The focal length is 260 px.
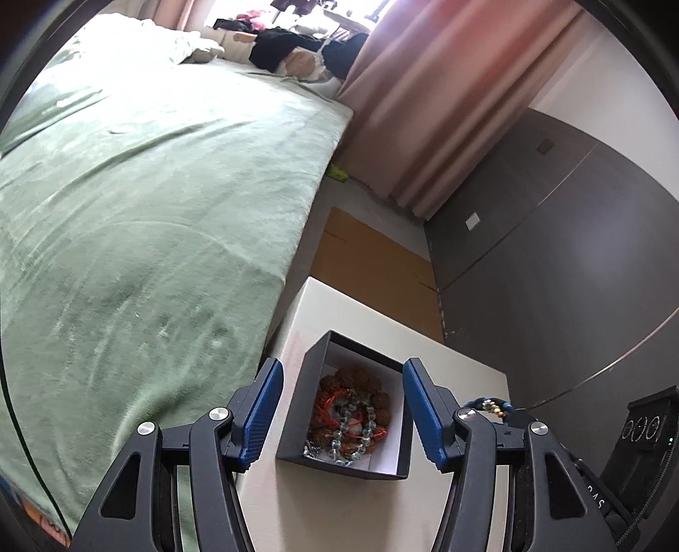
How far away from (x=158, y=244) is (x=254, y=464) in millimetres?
246

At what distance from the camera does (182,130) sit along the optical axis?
0.373 meters

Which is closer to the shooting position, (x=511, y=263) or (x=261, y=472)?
(x=261, y=472)

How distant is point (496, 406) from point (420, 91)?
1473 millimetres

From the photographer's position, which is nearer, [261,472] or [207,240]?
[261,472]

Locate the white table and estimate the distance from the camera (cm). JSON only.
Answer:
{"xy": [458, 369], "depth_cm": 37.4}

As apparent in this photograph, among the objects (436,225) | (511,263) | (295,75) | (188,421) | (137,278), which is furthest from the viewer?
(436,225)

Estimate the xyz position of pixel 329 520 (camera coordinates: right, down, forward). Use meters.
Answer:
(-0.011, 0.202, 0.170)

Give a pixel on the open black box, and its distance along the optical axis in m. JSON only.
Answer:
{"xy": [296, 407], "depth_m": 0.202}

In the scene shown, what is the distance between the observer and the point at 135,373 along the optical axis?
162 mm

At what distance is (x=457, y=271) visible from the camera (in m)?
1.215

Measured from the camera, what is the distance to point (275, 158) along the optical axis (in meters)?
0.468

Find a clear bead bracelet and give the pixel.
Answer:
(356,429)

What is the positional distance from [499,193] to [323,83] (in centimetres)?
108.4

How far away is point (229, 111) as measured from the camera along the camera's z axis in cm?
51.3

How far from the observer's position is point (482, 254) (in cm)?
107.7

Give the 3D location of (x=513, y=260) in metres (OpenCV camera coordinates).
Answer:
(0.697, -0.138, 0.887)

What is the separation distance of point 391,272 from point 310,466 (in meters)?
1.071

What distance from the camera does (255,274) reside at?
0.946 feet

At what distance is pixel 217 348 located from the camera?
0.219 meters
